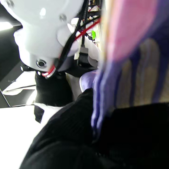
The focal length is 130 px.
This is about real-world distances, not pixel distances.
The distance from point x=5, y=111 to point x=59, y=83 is 988 mm.
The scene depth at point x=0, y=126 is 917 mm.
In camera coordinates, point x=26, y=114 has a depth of 954 mm.
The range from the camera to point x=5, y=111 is 1006 mm.
